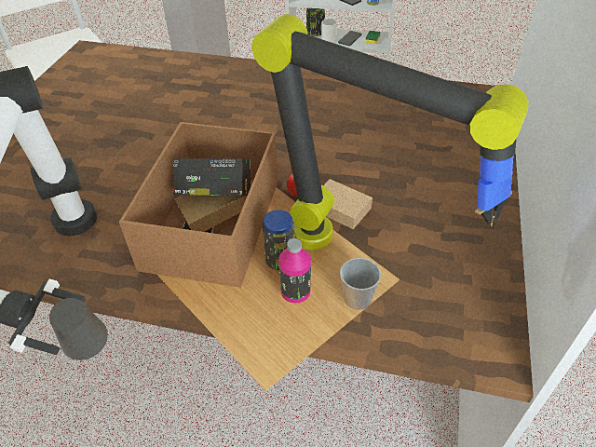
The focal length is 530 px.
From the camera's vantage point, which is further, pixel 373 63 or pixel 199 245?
pixel 199 245

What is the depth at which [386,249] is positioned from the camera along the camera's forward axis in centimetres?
131.5

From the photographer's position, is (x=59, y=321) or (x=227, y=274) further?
(x=227, y=274)

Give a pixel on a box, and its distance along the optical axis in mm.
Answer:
[209,209], 1309 mm

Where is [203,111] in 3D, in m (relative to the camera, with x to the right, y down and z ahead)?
(-0.312, -0.371, 1.746)

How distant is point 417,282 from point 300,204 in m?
0.33

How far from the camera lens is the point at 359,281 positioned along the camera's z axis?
1.21 m

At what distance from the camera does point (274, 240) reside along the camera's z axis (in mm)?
1190

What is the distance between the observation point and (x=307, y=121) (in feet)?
3.62

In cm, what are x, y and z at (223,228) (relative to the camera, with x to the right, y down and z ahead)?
(-19.4, 1.3, 136.6)

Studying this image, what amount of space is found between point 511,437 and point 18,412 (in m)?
1.59

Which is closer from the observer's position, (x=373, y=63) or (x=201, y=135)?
(x=373, y=63)

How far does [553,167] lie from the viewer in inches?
45.54

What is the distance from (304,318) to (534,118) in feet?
2.70

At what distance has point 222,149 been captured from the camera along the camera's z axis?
4.730ft

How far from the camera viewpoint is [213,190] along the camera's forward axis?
51.28 inches

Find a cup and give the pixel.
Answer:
[359, 278]

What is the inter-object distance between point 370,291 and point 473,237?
376mm

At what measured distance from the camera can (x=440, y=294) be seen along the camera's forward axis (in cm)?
121.5
